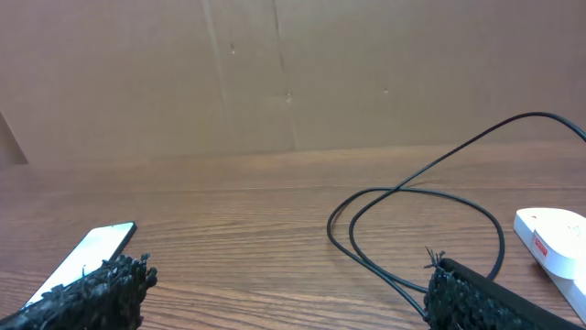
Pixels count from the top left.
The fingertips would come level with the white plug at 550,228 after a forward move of 6.2 inches.
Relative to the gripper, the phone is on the left.
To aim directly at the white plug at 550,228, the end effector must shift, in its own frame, down.
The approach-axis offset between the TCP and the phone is 10.1 inches.
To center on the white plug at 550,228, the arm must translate right.
